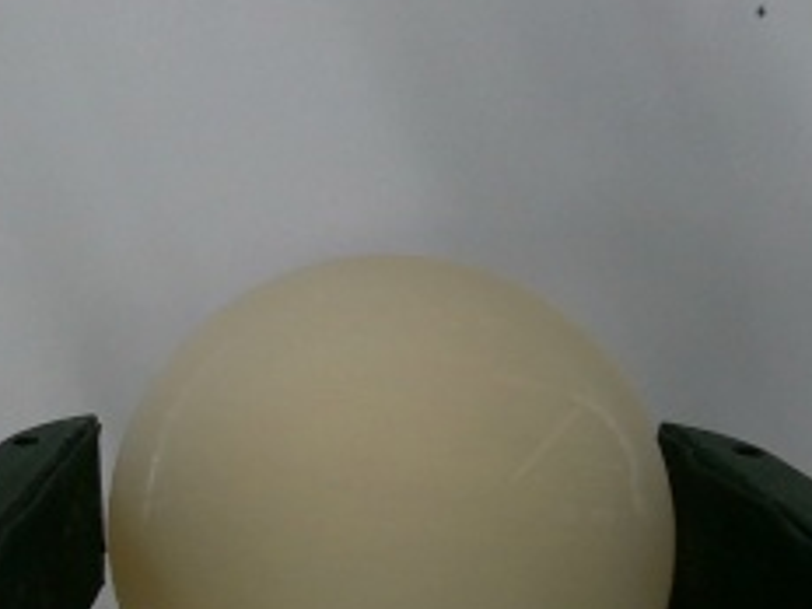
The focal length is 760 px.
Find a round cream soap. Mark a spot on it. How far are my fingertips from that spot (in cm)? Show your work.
Where the fingertips would meet: at (356, 449), depth: about 11.2 cm
Round cream soap: at (393, 516), depth: about 7.5 cm
Forward = object depth - fingertip depth = 7.5 - 11.2 = -3.7 cm
Right of the fingertips: about 0.1 cm
Down from the fingertips: about 0.4 cm
Distance = sqrt(forward^2 + right^2 + down^2) = sqrt((-3.7)^2 + 0.1^2 + 0.4^2) = 3.7 cm
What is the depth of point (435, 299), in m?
0.080
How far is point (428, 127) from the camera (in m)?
0.117
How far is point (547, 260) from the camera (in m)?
0.116
